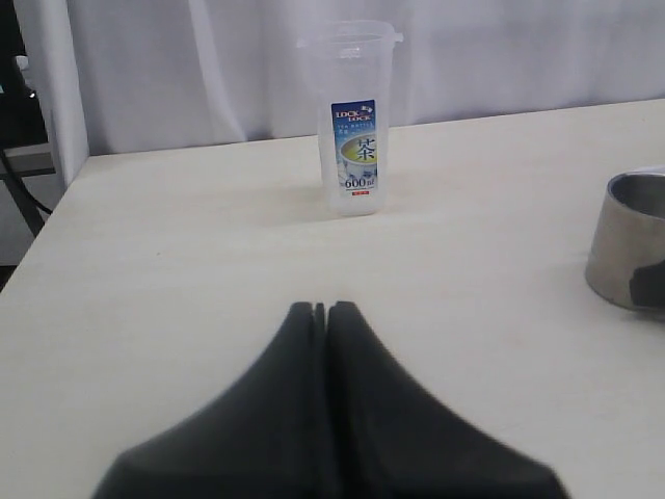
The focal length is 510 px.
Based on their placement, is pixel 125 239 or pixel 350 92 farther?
pixel 125 239

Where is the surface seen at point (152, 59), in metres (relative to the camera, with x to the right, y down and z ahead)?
(-0.207, -0.194, 0.599)

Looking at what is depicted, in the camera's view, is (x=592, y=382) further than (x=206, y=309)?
No

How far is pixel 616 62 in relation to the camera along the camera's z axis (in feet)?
2.218

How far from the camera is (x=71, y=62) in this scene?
587mm

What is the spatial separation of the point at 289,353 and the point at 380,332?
280mm

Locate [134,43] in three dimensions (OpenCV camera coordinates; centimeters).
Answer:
(-22.3, -20.9, 58.8)

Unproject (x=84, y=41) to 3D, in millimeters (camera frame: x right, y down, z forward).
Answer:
(-278, -209, 584)

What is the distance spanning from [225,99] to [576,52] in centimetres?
45.0

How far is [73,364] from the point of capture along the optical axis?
36.3 cm

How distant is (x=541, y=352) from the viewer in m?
0.344

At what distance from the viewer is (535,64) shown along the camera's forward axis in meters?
0.664

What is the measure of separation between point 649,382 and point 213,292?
0.312m

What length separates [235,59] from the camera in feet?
2.002

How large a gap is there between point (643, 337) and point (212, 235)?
36.0cm

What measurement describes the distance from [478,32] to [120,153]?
0.476 metres

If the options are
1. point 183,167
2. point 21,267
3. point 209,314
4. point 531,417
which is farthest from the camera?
point 183,167

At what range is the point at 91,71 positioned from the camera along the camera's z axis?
0.604 metres

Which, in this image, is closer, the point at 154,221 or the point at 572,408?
the point at 572,408

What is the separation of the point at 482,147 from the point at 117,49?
0.439 meters

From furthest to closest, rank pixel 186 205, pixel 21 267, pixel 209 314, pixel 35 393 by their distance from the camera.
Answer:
pixel 186 205
pixel 21 267
pixel 209 314
pixel 35 393

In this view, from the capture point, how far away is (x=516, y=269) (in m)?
0.418

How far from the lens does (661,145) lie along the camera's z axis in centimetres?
58.8
